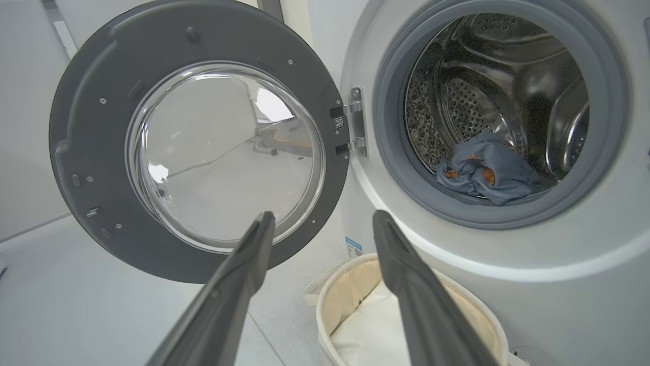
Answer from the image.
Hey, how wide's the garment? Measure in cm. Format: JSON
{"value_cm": 13.4}
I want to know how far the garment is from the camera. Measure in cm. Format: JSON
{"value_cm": 43.8}
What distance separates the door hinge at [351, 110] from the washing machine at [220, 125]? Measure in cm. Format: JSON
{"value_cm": 24.9}
